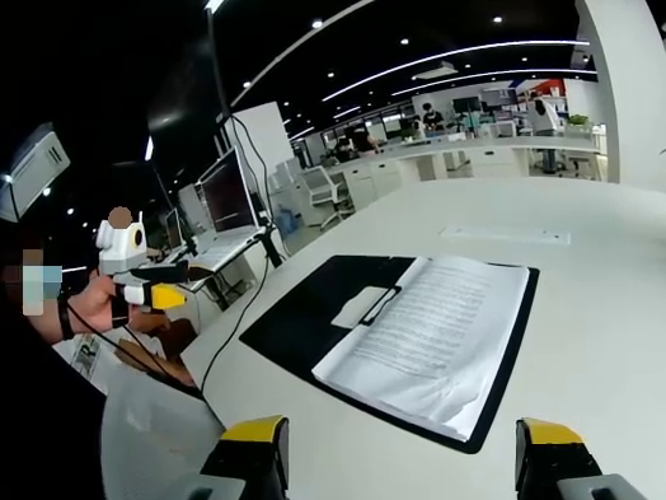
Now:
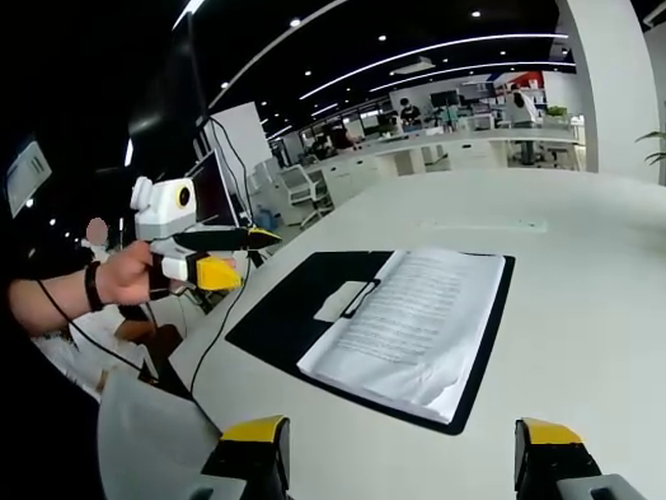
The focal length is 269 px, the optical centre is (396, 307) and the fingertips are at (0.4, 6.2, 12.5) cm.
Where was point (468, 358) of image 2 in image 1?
[489, 374]
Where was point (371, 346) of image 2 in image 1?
[390, 357]
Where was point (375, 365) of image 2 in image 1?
[393, 377]
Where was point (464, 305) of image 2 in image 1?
[487, 318]
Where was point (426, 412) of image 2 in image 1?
[444, 429]
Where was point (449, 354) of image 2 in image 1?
[470, 369]
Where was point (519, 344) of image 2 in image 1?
[541, 360]
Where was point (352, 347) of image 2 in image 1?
[370, 357]
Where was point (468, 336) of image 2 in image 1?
[489, 351]
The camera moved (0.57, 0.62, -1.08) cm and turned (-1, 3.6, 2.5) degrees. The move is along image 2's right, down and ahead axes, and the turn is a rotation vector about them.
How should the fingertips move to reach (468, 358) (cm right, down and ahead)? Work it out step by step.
Same point in image 1: (489, 374)
Lens distortion: small
With the camera's turn undone = (489, 374) rotated by (1, -3.6, -2.5) degrees = (473, 364)
Disparity in y = 364 - 358 = 6 px, too small to triangulate
Depth ≈ 28.2 cm
Right of the camera ≈ 7.8 cm
Down from the camera ≈ 5.5 cm
From the fingertips = (right, down, depth) - fingertips = (7.8, 5.5, 28.2) - (0.4, 6.2, 12.5) = (7.4, -0.7, 15.7) cm
If I closed now, would that point be between the fingertips? no
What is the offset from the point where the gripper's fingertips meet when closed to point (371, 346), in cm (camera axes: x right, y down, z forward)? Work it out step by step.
Same point in image 1: (390, 357)
Lens distortion: small
With the camera's turn undone = (390, 357) rotated by (1, -3.6, -2.5) degrees = (375, 353)
Disparity in y = 353 - 346 = 7 px, too small to triangulate
Depth ≈ 33.2 cm
Right of the camera = (x - centre x) · depth / focal length = (371 - 396) · 33.2 / 269 = -3.1 cm
Down from the camera = (y - centre y) · depth / focal length = (346 - 307) · 33.2 / 269 = 4.8 cm
From the fingertips = (right, down, depth) - fingertips = (-3.1, 4.8, 33.2) - (0.4, 6.2, 12.5) = (-3.5, -1.4, 20.7) cm
If I closed now, would that point be between the fingertips? no
